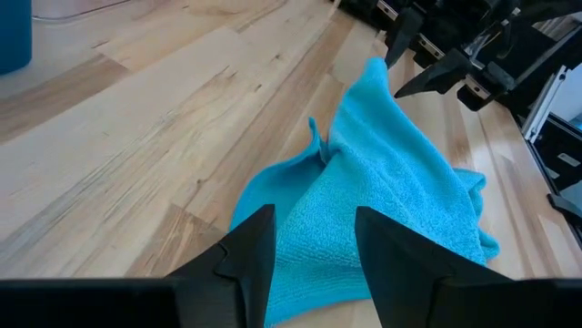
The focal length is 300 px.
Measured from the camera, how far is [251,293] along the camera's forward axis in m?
0.066

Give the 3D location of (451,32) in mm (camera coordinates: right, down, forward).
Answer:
(178, -151, 328)

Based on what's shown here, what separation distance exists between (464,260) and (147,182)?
173 millimetres

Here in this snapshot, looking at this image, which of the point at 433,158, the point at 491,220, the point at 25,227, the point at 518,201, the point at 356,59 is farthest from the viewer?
the point at 356,59

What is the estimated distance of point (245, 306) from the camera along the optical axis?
6.2 cm

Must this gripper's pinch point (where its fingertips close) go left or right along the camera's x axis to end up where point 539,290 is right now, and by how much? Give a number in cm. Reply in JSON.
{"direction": "right", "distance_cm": 2.1}

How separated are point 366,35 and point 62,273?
21.99 inches

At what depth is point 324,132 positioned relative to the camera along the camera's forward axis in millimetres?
290

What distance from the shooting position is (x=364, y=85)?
0.293m

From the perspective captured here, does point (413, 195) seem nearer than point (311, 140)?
Yes

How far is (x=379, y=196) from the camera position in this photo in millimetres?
204

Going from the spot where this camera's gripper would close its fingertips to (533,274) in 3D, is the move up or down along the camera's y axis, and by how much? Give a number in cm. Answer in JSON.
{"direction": "down", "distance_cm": 8.4}

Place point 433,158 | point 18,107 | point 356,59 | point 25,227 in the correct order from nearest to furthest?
point 25,227 < point 18,107 < point 433,158 < point 356,59

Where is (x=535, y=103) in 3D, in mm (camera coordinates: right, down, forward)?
(458, -120, 549)

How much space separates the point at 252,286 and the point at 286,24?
1.406 ft

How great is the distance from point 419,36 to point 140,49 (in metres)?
0.301

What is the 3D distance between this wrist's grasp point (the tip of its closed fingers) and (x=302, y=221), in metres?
0.073

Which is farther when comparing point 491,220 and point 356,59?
point 356,59

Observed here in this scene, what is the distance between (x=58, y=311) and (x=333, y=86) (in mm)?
354

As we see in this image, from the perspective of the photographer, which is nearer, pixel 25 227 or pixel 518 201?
pixel 25 227

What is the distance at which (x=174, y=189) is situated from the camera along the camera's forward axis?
18.6cm

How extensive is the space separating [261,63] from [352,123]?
0.430ft

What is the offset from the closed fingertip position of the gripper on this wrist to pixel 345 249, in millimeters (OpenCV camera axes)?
(21, 30, 67)

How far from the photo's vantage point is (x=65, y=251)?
14.1 cm

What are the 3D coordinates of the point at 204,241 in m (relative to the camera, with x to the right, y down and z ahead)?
(-0.052, 0.044, 0.172)

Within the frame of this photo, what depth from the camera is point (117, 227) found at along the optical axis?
0.519 feet

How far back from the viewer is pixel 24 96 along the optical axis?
0.607 ft
